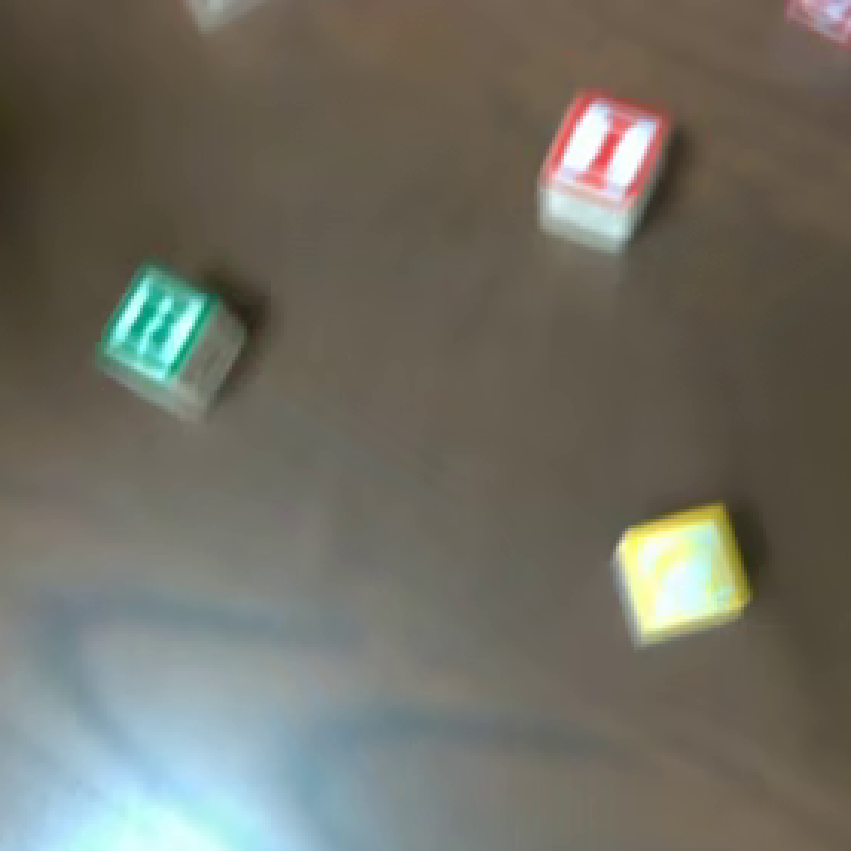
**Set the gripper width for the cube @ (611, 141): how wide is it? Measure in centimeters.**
3.3

